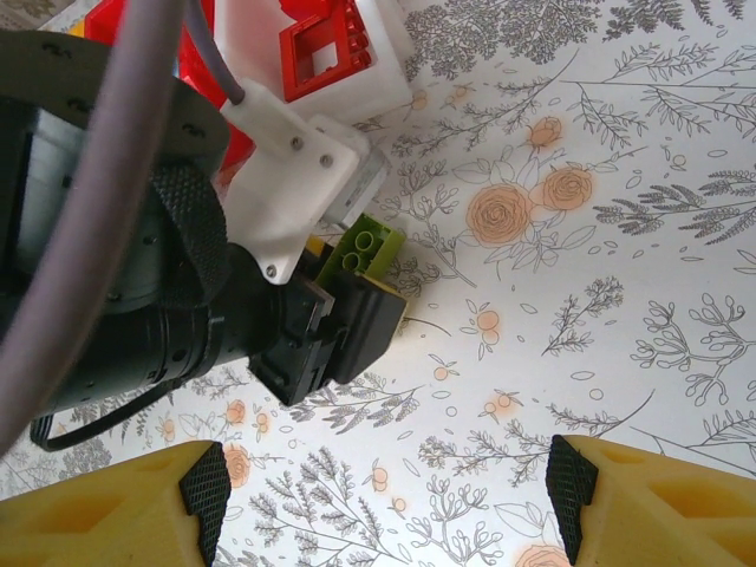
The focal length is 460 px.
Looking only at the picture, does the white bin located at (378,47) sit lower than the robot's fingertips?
No.

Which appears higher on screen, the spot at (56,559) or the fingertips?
The fingertips.

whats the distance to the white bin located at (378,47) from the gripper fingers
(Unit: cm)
Roughly 25.7 cm.

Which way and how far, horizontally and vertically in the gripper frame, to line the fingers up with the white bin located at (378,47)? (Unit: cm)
Left 0.1 cm, up 8.3 cm.

